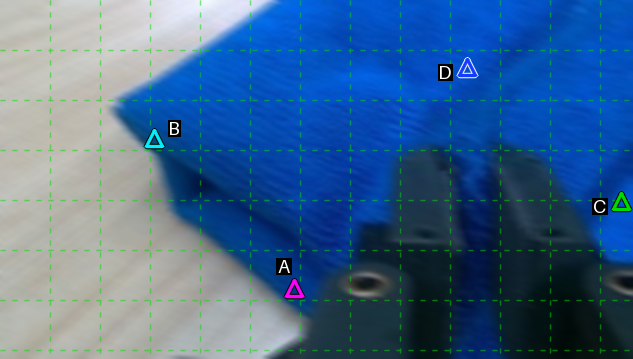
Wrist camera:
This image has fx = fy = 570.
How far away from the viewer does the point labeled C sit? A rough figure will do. 5 in
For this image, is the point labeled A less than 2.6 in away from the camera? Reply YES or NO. NO
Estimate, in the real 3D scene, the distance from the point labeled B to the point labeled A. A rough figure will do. 2 in
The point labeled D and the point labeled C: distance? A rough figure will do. 2 in
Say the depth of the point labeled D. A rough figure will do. 6 in
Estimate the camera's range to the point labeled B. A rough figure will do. 6 in
